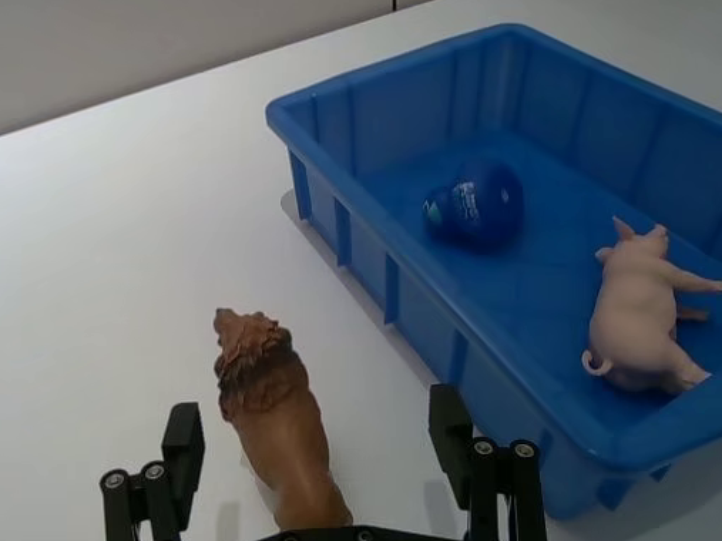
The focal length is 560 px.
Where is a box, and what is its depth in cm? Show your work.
Pixel: (331, 163)
Opposite edges: (411, 346), (699, 104)
Size in the image = √((699 − 411)² + (346 − 104)²) = 376 px
Physical size ≈ 18.0 cm
Depth = focal length × physical size / size in the image = 560 × 18.0 / 376 = 26.8 cm
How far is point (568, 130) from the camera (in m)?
0.33
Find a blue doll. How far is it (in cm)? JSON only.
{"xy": [473, 205], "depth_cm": 28.0}
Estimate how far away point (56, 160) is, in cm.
41.5
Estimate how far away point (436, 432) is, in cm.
17.0
